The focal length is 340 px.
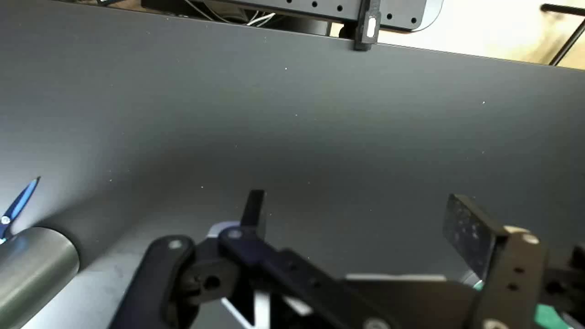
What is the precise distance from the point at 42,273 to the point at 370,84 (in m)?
0.478

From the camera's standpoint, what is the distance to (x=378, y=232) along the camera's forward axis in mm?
496

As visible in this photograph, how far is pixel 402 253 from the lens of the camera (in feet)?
1.667

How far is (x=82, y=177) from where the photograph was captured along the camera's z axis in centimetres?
45.1

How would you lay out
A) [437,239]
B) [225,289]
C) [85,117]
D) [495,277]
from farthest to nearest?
[437,239] → [85,117] → [225,289] → [495,277]

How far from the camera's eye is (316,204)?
47.8 cm

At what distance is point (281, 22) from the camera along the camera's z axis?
43.9 cm

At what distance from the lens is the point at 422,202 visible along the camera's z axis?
19.10 inches

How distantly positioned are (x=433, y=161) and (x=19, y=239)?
0.562 m

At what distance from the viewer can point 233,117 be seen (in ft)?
1.434

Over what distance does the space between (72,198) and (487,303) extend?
517 millimetres

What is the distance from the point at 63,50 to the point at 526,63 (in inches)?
22.90

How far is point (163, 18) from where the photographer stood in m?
0.401

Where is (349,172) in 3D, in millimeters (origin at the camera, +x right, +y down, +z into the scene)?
(77, 9, 466)

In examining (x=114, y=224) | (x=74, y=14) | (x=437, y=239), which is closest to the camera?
(x=74, y=14)

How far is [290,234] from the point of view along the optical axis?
19.24 inches

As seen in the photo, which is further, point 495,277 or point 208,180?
point 208,180

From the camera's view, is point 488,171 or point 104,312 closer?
point 488,171

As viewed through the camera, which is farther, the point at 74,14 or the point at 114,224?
the point at 114,224

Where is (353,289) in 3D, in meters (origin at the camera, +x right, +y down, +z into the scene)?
(0.015, 0.031, 0.083)

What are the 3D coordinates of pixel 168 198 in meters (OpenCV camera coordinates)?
(-0.174, 0.046, 0.465)

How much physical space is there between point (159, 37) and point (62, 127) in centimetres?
17.3

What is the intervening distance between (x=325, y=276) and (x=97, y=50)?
0.438 metres
